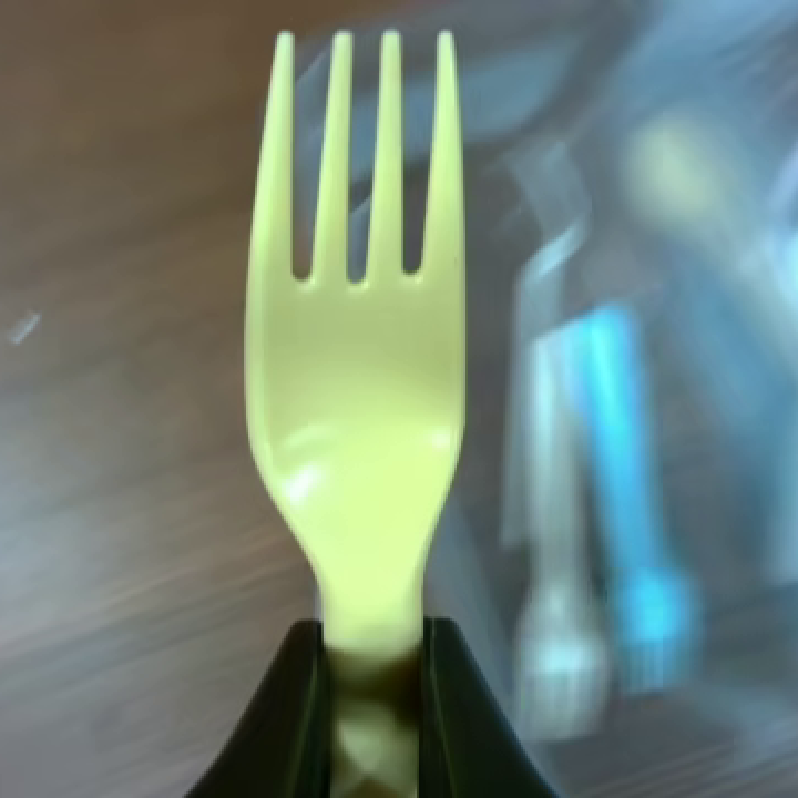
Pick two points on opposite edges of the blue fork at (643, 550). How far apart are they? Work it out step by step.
Actual span: about 16.0 cm
Edge pixels: (604, 306), (666, 686)
Apparent span = sqrt((666 - 604)^2 + (686 - 306)^2) = 385 px
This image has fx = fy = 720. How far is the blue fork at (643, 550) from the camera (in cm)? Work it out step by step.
Distance = focal length * actual span / apparent span = 720 * 16.0 / 385 = 29.9 cm
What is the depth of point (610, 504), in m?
0.30
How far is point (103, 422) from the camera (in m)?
0.30
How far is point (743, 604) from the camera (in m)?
0.30
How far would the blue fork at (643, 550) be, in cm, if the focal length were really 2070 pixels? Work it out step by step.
Distance = focal length * actual span / apparent span = 2070 * 16.0 / 385 = 86.0 cm
